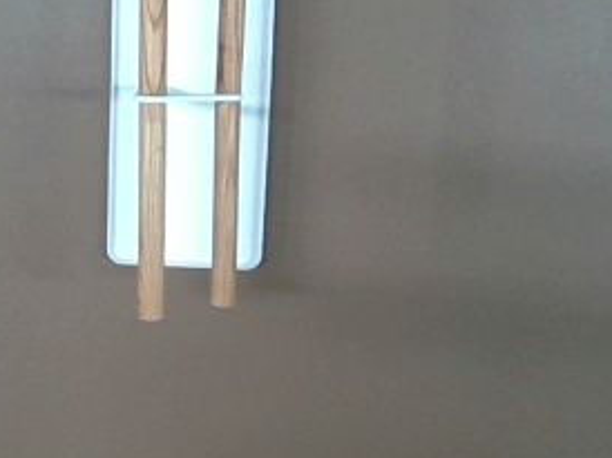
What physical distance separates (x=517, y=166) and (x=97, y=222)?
0.942 ft

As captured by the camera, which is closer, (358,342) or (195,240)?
(195,240)

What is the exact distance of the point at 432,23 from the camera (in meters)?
0.580

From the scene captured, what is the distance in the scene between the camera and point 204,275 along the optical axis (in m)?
0.600

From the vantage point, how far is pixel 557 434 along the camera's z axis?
2.114 feet

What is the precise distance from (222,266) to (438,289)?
17.6cm

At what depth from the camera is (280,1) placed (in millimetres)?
568

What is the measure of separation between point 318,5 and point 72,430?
13.52 inches

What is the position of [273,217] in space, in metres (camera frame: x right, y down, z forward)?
(-0.023, -0.008, 0.596)

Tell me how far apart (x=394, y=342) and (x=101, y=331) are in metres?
0.205

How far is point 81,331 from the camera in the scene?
599 mm

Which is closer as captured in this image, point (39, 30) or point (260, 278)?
point (39, 30)

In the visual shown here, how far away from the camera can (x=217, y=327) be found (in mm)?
607

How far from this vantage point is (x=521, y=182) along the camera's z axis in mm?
606

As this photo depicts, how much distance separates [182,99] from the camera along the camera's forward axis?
46.7 cm

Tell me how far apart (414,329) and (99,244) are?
22.7 centimetres

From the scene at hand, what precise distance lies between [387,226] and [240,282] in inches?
4.25

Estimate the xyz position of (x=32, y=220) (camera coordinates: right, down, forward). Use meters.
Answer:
(-0.189, -0.006, 0.581)

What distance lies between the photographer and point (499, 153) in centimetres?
60.1

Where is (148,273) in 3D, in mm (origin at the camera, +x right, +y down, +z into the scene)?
(-89, 25, 483)
